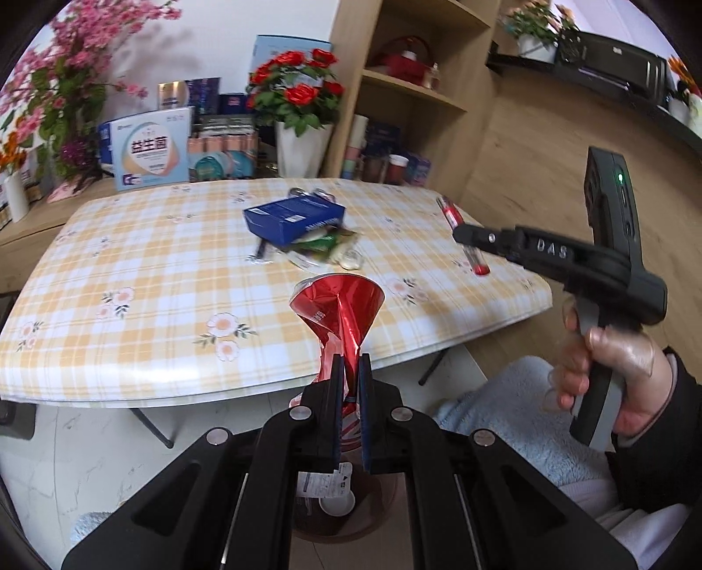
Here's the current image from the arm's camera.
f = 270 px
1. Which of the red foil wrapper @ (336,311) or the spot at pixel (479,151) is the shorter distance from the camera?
The red foil wrapper @ (336,311).
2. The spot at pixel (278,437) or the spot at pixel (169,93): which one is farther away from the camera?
The spot at pixel (169,93).
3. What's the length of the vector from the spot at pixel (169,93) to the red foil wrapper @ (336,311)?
93.4 cm.
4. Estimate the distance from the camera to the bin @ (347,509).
48.0 cm.
